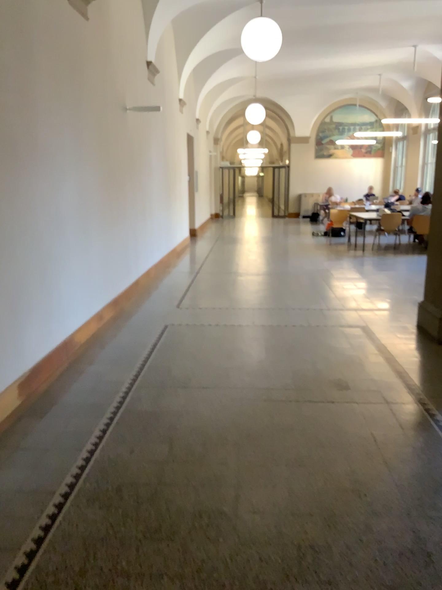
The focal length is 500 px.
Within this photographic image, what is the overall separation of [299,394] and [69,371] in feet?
6.13

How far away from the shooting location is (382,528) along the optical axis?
2.19 metres

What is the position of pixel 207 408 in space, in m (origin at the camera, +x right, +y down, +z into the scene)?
(-0.09, 0.81, 3.38)

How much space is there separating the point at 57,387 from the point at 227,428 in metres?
1.42

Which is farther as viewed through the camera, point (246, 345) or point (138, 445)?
point (246, 345)

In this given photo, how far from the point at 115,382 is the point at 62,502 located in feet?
4.89

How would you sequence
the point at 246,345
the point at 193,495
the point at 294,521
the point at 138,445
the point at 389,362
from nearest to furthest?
the point at 294,521
the point at 193,495
the point at 138,445
the point at 389,362
the point at 246,345

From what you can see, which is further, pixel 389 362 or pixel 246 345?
pixel 246 345

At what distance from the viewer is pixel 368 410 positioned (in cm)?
332

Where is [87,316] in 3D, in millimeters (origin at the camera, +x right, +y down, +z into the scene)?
(-1285, 264, 4809)

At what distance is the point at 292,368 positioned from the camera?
13.4 feet

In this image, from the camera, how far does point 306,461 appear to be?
2.72m

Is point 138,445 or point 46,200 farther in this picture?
point 46,200

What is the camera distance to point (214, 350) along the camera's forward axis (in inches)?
178

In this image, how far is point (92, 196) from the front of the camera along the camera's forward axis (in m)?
4.82

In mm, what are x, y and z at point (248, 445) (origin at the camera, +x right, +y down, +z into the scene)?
(167, 911, 2895)

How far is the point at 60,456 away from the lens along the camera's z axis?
2.77 metres

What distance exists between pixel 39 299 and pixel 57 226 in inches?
26.5

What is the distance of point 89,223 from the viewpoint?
476cm

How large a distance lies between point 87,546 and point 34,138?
106 inches

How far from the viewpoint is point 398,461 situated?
8.93ft

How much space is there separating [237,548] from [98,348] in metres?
2.86

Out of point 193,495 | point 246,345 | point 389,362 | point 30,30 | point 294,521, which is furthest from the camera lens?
point 246,345
